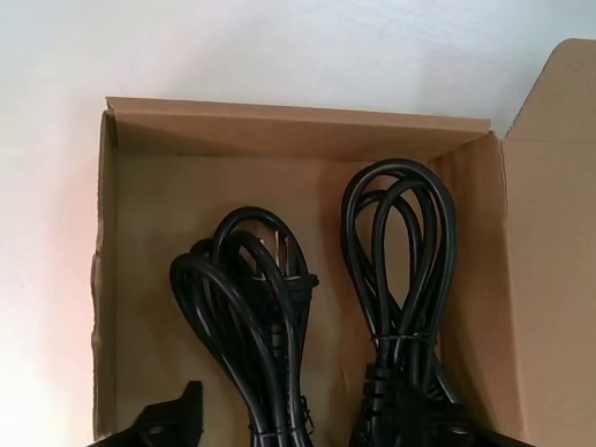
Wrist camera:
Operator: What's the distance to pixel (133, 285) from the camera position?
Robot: About 21.0 cm.
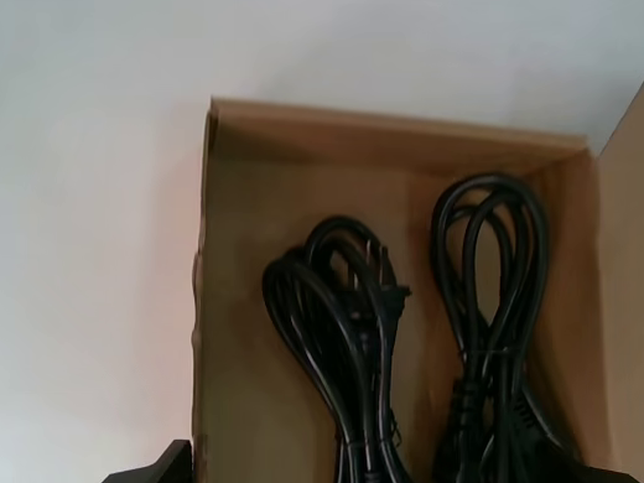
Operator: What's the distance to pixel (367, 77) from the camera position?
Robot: About 26.8 cm.
